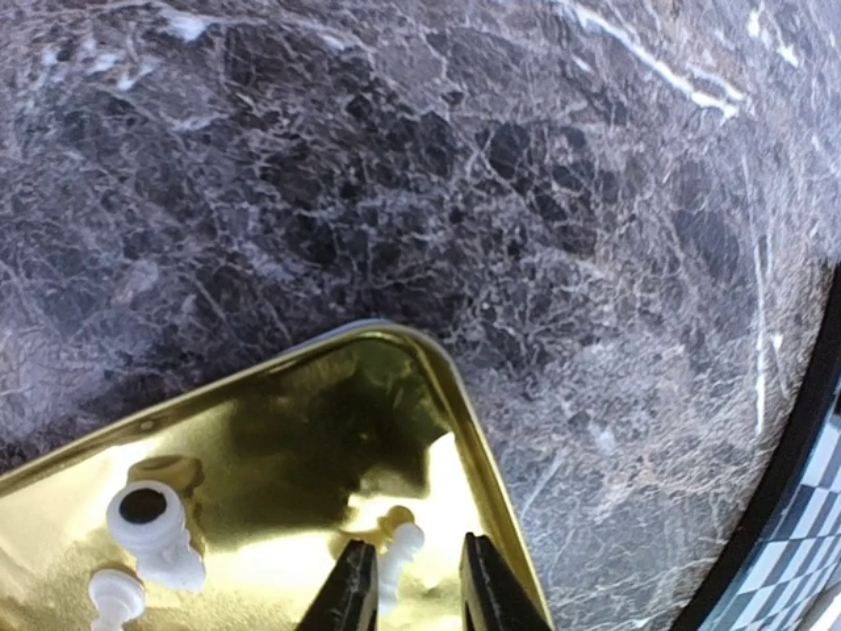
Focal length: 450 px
- left or right of the jaws: the gold tray at (348, 437)
- left
- I need to line up with the white pawn at (118, 597). How far sideways (centimeters)?
- 7.6 centimetres to the left
- find the forward offset of the gold tray at (348, 437) from the fingertips along the gripper's pointing direction
Use centimeters.
- 1.6 centimetres
